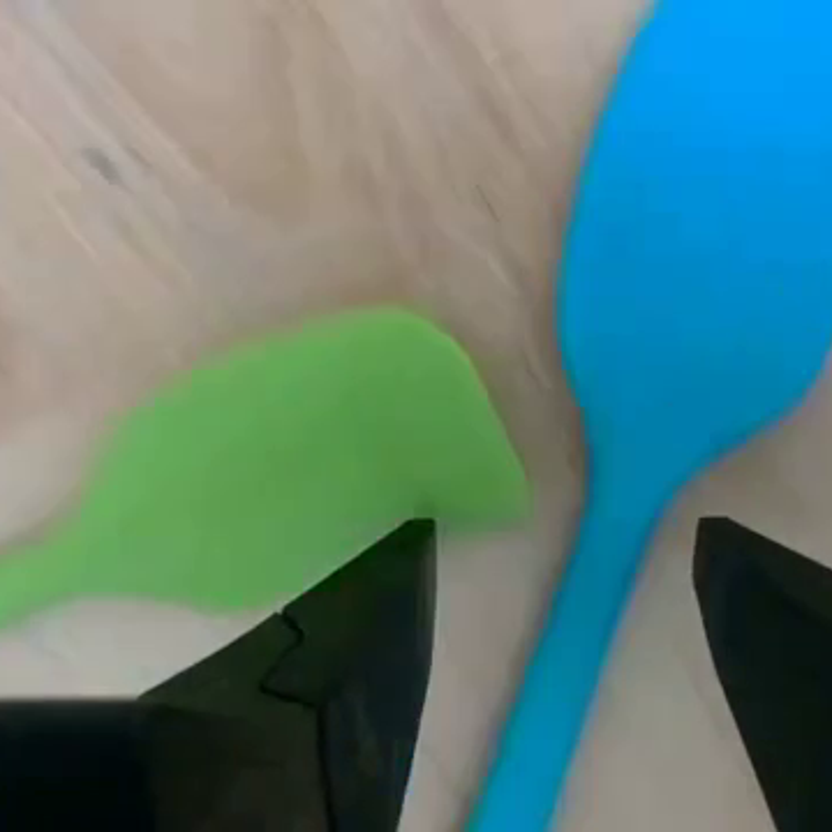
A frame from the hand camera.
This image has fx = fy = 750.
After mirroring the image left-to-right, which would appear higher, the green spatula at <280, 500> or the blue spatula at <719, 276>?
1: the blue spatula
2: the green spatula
1
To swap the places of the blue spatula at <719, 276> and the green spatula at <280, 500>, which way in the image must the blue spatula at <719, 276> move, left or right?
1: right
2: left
2
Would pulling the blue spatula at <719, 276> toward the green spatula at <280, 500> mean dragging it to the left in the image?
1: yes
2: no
1
